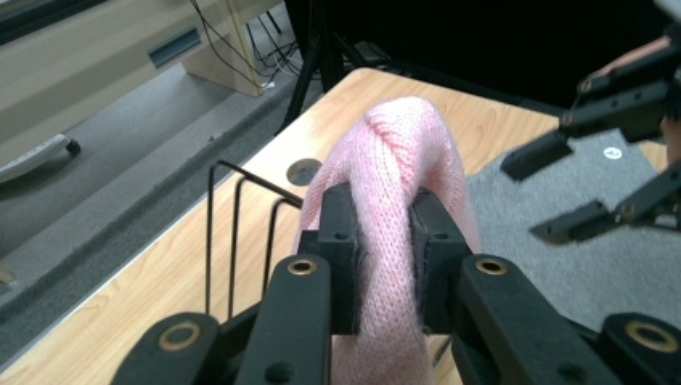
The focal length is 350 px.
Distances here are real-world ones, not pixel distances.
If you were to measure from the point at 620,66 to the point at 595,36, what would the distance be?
108.5 centimetres

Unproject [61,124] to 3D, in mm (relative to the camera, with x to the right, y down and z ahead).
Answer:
(-860, -209, 1067)

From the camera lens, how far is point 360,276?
0.285 feet

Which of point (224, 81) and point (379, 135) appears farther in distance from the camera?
point (224, 81)

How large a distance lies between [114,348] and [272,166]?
26.1cm

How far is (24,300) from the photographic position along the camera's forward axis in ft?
3.45

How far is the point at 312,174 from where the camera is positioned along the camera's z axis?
0.45 metres

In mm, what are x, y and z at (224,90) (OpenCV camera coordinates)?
(-561, -493, 1687)

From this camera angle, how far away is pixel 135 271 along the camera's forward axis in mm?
382

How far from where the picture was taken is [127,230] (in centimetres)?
118.2

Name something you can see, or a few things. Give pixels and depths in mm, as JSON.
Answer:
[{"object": "pink knitted cloth", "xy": [402, 161], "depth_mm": 95}]

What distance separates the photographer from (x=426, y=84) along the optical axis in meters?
0.54

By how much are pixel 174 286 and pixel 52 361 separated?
12.2 cm

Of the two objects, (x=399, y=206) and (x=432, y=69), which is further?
(x=432, y=69)

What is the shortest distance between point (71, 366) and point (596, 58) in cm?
139.0

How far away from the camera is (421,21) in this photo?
4.382 feet

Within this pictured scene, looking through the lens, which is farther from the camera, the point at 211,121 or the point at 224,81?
the point at 224,81

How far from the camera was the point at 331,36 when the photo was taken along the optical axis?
1.34m
